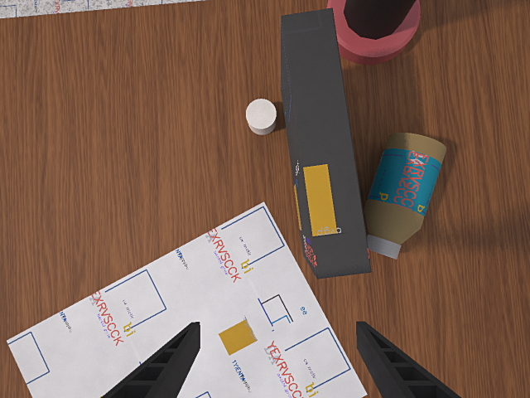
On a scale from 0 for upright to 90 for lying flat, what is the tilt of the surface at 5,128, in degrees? around 90°
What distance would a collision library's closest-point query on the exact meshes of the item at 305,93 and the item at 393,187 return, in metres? around 0.021 metres
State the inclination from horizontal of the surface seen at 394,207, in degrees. around 18°
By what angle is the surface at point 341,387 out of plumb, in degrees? around 90°
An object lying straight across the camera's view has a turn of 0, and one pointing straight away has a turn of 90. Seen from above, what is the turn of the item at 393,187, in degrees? around 71°
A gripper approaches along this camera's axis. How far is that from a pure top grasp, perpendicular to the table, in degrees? around 4°
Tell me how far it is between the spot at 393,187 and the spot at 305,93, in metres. around 0.127 metres
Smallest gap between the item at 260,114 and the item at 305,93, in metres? around 0.008 metres
